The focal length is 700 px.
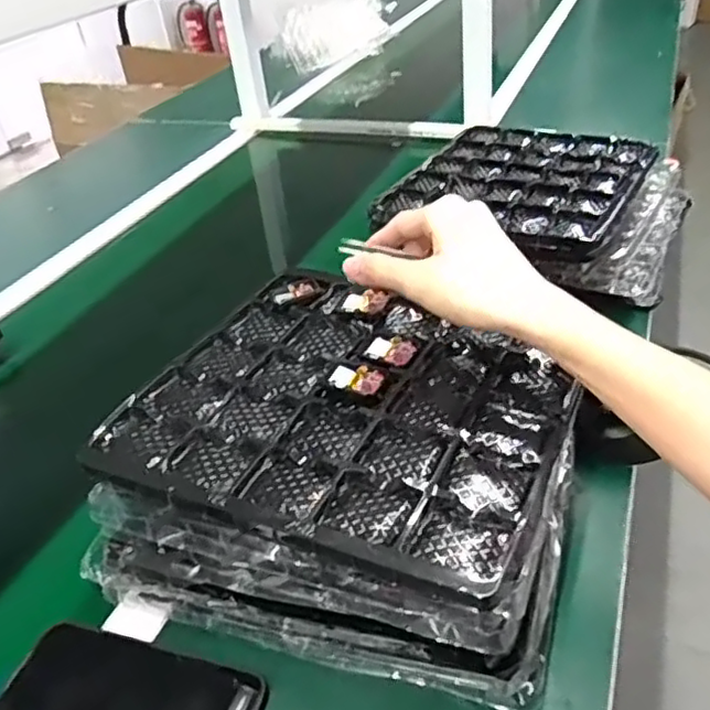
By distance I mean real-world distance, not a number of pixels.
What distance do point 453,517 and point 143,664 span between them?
0.712 ft

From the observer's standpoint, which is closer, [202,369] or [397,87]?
[202,369]

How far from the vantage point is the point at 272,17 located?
6.478 ft

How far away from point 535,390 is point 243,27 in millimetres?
1059

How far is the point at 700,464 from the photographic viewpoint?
15.34 inches

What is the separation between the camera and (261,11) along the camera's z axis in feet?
6.472

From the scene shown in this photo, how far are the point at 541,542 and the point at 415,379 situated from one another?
14.0 centimetres

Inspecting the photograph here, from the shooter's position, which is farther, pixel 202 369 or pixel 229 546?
pixel 202 369

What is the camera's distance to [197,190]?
1.416 m

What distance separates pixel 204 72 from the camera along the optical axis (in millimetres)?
2209

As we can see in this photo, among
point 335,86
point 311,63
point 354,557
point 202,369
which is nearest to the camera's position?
point 354,557

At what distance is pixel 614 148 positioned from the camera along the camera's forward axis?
0.857m

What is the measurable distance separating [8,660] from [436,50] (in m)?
1.738

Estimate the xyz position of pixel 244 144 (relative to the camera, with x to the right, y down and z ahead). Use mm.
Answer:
(-215, -410, 1372)

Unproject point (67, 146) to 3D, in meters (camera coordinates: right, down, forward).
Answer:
(-0.881, -0.644, 2.193)

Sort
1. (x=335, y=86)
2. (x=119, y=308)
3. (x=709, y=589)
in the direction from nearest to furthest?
(x=709, y=589) → (x=119, y=308) → (x=335, y=86)

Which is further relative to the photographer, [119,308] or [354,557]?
[119,308]

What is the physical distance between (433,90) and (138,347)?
1.069 m

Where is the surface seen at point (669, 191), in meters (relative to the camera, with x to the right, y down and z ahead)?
(0.385, -0.200, 0.830)

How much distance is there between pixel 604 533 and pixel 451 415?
169 millimetres

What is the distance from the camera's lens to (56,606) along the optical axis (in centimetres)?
53.9

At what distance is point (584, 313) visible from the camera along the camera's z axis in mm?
436

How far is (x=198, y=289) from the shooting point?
4.921 feet
